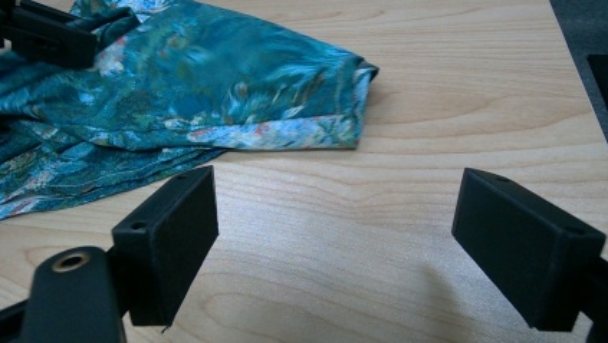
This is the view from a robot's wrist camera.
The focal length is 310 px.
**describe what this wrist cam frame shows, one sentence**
Black gripper jaws are open over a light wood-grain table, with a crumpled patterned cloth at the upper left and another black gripper-like part over it at the left edge.

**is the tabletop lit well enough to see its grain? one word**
Yes

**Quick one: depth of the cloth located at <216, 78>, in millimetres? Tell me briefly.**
It's roughly 179 mm from the lens.

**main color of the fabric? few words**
teal / blue-green

